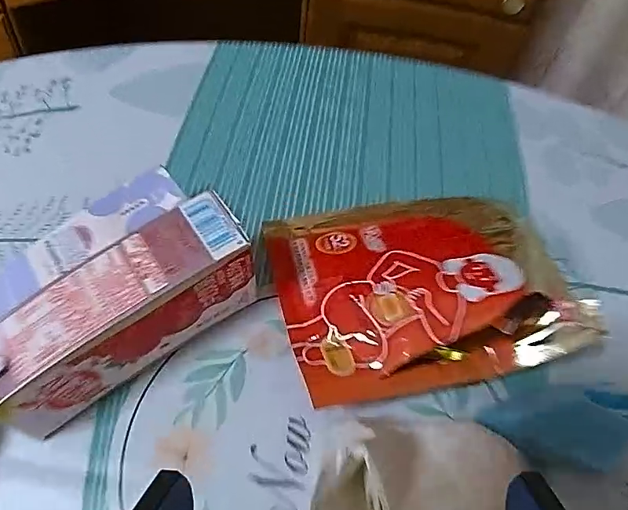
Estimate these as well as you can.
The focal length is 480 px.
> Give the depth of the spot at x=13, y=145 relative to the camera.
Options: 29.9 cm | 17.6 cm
29.9 cm
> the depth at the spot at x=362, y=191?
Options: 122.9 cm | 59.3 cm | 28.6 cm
28.6 cm
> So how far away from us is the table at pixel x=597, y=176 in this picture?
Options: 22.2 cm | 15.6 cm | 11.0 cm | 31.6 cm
31.6 cm
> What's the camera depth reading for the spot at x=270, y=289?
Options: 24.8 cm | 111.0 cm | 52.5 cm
24.8 cm
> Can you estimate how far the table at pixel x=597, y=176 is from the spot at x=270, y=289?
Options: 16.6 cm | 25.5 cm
25.5 cm
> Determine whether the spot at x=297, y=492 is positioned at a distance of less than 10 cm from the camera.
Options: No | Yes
No
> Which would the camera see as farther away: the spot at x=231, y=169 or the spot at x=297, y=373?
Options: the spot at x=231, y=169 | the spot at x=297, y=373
the spot at x=231, y=169
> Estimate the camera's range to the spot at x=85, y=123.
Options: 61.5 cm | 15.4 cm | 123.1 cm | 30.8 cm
30.8 cm
